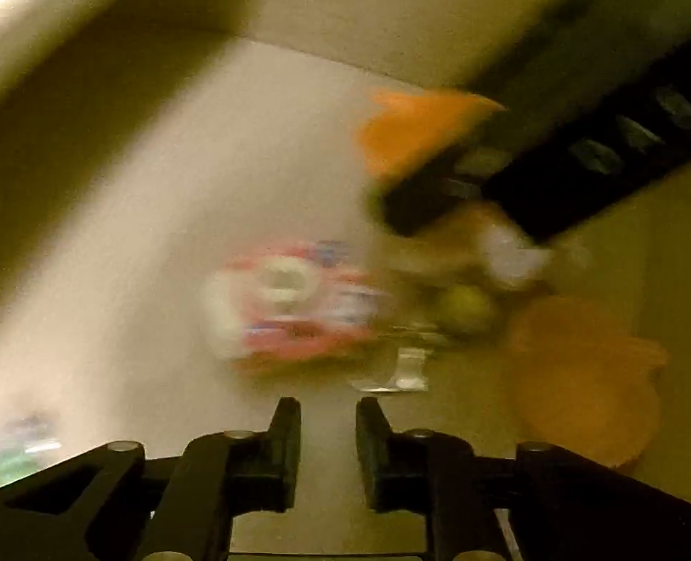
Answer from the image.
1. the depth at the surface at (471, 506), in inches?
About 2.9in
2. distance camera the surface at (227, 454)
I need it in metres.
About 0.090m
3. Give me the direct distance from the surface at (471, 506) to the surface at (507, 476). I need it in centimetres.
About 1.4cm
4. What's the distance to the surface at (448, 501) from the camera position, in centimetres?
About 7.6cm
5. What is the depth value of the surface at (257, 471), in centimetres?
About 9.2cm
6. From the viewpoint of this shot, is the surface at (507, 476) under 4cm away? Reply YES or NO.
NO
